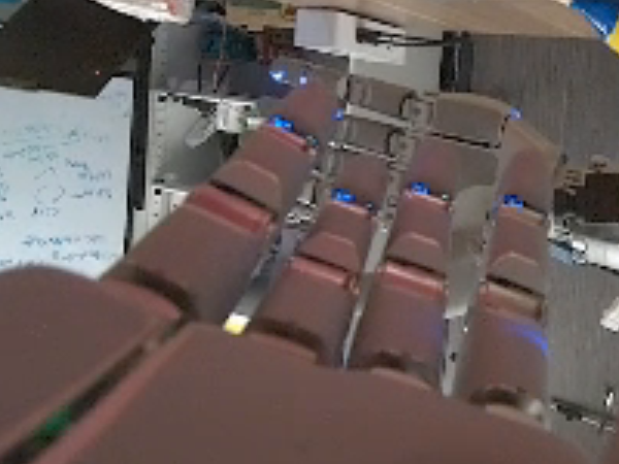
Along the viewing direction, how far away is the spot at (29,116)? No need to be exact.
Around 81 inches.

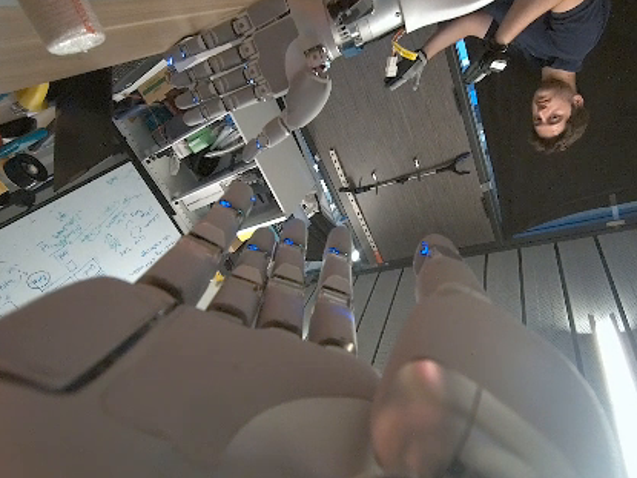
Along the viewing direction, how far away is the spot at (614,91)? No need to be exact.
Around 56 inches.

